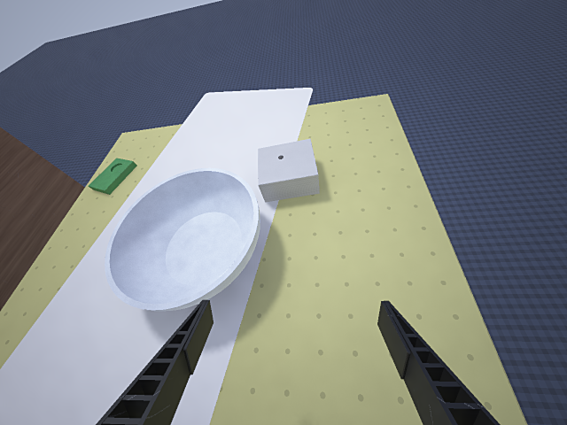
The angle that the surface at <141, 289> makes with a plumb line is 28°.
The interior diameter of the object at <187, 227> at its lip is 5.9 inches.
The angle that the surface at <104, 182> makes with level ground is 1°.
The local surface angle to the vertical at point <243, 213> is 45°.
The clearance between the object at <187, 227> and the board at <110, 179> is 5.4 inches.
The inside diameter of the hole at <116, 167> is 0.8 inches.
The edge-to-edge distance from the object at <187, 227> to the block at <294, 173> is 0.6 inches.
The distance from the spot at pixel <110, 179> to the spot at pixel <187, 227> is 7.4 inches.
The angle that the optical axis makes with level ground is 55°.
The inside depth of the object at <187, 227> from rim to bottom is 1.8 inches.
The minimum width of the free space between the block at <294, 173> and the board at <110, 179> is 9.1 inches.
